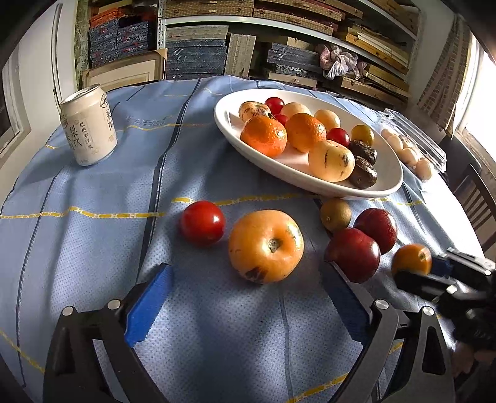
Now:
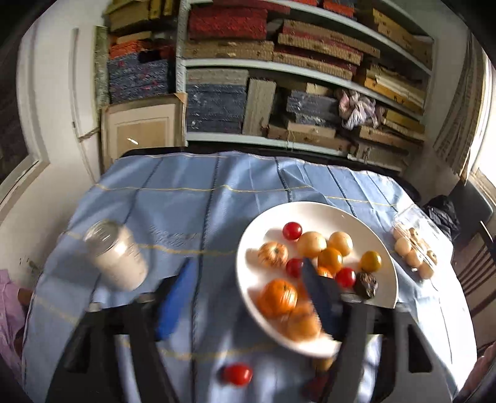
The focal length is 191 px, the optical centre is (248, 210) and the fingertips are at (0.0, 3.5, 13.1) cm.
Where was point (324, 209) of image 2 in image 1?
[305, 97]
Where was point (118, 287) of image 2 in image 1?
[83, 154]
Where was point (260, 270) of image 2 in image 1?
[242, 125]
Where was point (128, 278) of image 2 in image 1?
[94, 138]
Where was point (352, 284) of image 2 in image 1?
[347, 144]
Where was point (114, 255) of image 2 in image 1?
[86, 102]
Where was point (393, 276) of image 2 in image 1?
[391, 152]
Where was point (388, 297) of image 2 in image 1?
[393, 169]
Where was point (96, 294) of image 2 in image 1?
[58, 176]
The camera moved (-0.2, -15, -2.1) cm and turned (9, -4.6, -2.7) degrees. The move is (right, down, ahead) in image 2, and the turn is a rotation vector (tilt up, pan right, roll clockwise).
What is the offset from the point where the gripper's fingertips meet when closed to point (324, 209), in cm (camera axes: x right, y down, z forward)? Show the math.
In image 1: (305, 97)
Lens distortion: too large to triangulate
Estimated depth ≈ 33.4 cm
Right of the camera ≈ 13.9 cm
Down from the camera ≈ -0.3 cm
From the fingertips = (right, down, depth) - fingertips = (13.9, -0.3, 33.4) - (0.0, 3.5, 13.1) = (13.9, -3.8, 20.3) cm
Is that point where the fingertips would close? no
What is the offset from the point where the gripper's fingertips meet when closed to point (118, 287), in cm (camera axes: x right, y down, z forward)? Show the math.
In image 1: (83, 154)
Lens distortion: too large to triangulate
Estimated depth ≈ 20.6 cm
Right of the camera ≈ -18.3 cm
Down from the camera ≈ 10.7 cm
From the fingertips = (right, down, depth) - fingertips = (-18.3, 10.7, 20.6) - (0.0, 3.5, 13.1) = (-18.3, 7.2, 7.5) cm
Is that point where the fingertips would close? no
